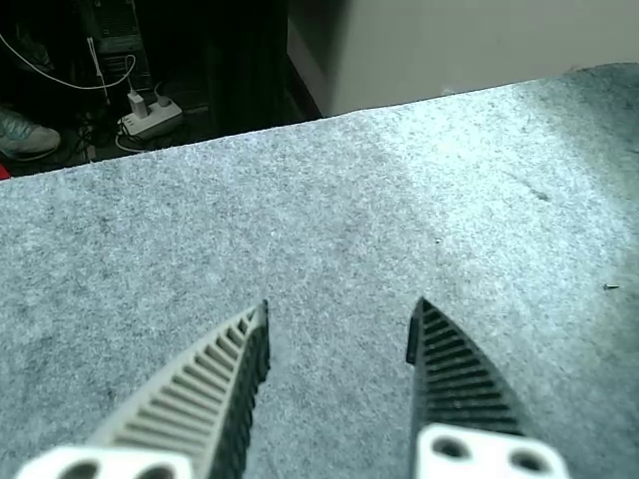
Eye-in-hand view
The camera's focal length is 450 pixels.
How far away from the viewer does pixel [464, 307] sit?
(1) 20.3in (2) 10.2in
2

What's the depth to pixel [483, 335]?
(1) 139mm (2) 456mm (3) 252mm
3

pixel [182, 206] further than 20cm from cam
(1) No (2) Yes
2

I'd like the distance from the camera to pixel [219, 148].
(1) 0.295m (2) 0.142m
1

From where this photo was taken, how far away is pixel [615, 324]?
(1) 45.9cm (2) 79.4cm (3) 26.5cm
3

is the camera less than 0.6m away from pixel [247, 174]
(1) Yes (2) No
1

